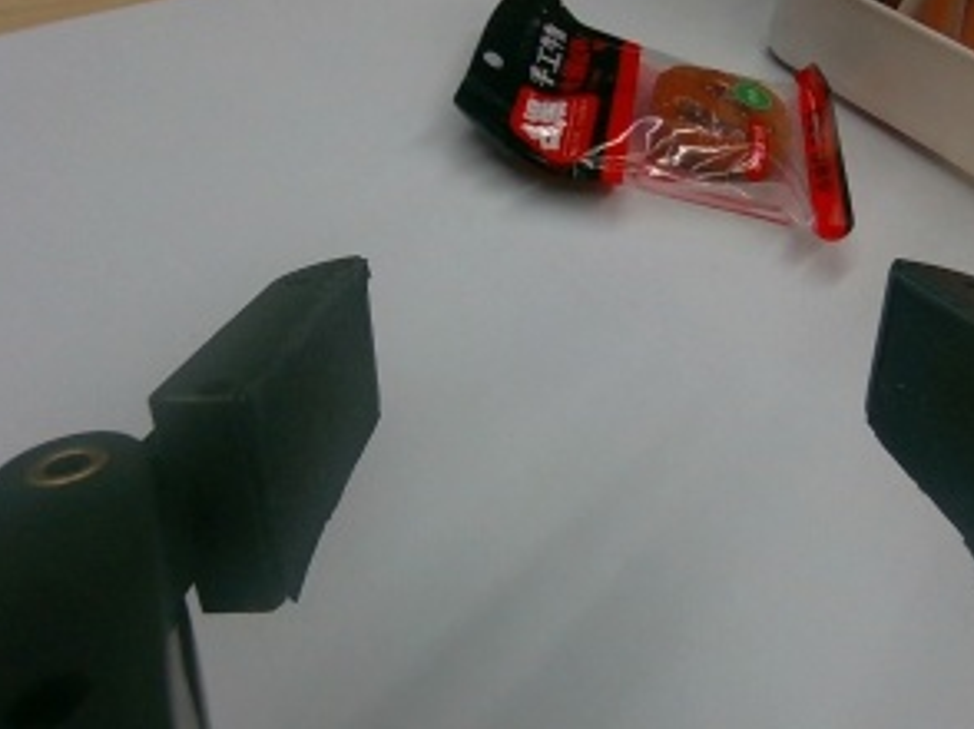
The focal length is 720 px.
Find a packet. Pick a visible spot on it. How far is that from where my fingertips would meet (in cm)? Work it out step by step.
Where the fingertips would meet: at (611, 300), depth ≈ 10.8 cm
Packet: at (617, 114), depth ≈ 28.0 cm
Ahead = object depth − fingertip depth = 28.0 − 10.8 = 17.2 cm
Right of the fingertips ≈ 1.0 cm
Down from the fingertips ≈ -8.0 cm
Straight-line distance = √(ahead² + right² + down²) = √(17.2² + 1.0² + (-8.0)²) = 19.0 cm
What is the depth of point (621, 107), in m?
0.283
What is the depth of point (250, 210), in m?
0.234
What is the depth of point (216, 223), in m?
0.228
